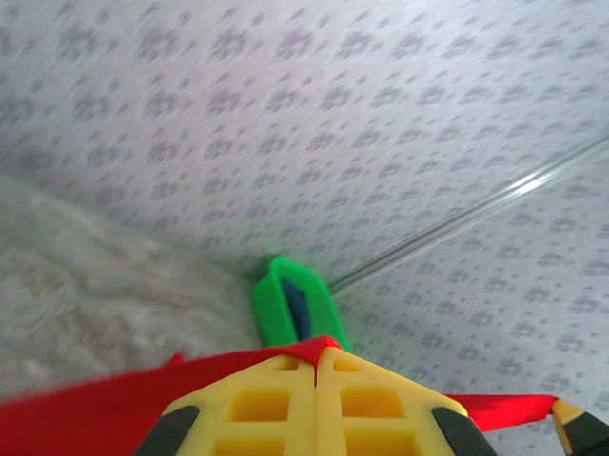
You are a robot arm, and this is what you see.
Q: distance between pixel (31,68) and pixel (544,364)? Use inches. 39.8
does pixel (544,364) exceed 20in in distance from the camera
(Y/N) Y.
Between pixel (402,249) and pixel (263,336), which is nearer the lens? pixel (263,336)
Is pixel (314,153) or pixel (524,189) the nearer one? pixel (314,153)
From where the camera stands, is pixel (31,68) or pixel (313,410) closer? pixel (313,410)
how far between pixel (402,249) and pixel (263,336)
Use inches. 17.5
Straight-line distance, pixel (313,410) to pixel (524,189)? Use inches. 40.2
